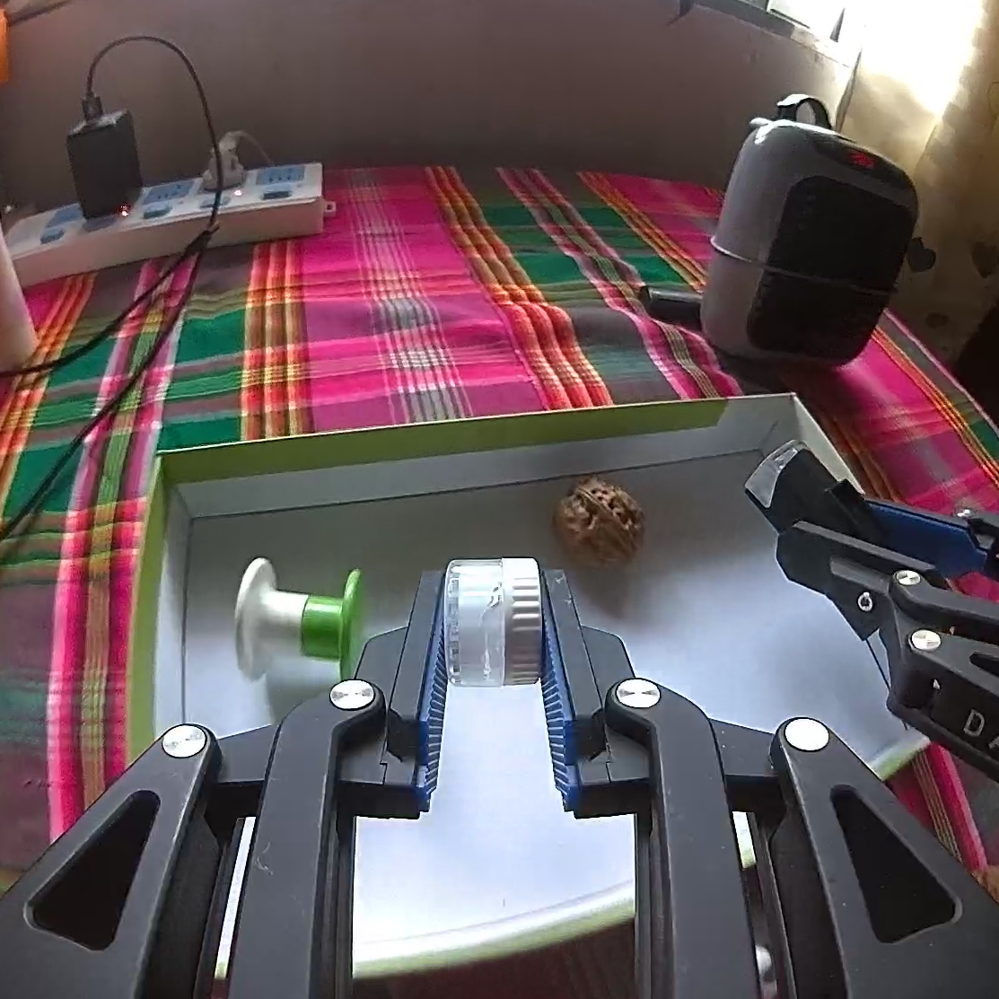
Please work out how wide the walnut at x=598, y=519 is. Answer in centimeters. Answer in JSON. Answer: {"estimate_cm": 3.0}
Depth-wise, which is further back, the black charger or the walnut at x=598, y=519? Answer in JSON. Answer: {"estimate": "black charger"}
